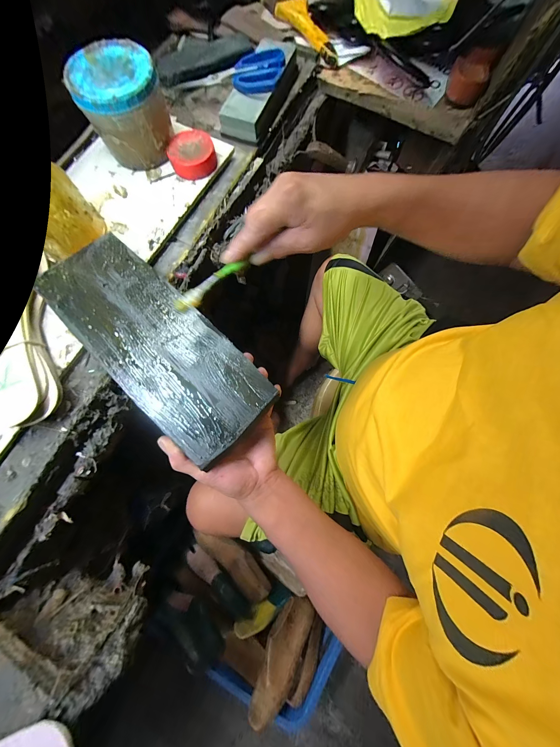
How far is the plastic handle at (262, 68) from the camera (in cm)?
38.6
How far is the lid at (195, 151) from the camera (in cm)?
37.4
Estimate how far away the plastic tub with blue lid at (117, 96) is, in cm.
35.3
